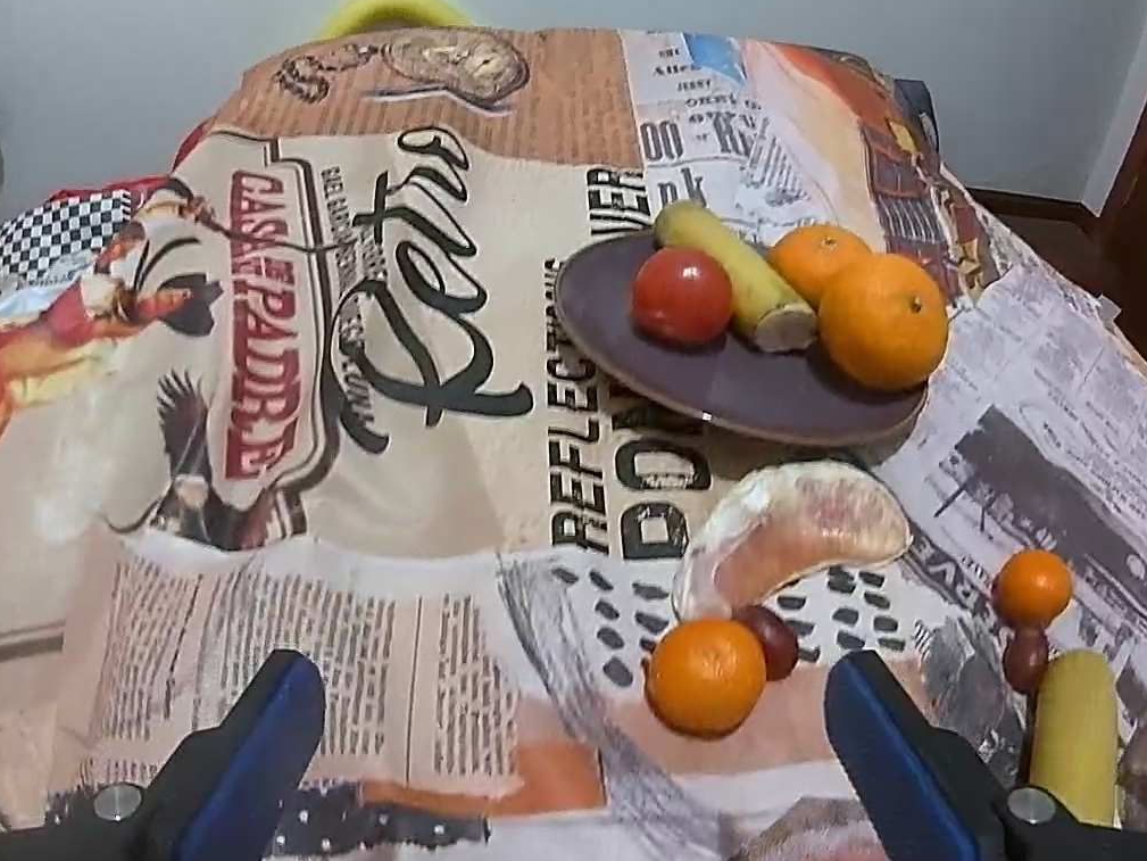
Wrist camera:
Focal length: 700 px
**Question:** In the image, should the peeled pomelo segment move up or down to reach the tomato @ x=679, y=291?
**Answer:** Up.

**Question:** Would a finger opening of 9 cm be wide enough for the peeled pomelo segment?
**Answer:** Yes.

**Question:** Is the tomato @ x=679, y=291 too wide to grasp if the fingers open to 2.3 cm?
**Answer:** Yes.

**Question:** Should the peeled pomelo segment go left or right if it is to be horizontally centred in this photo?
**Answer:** Left.

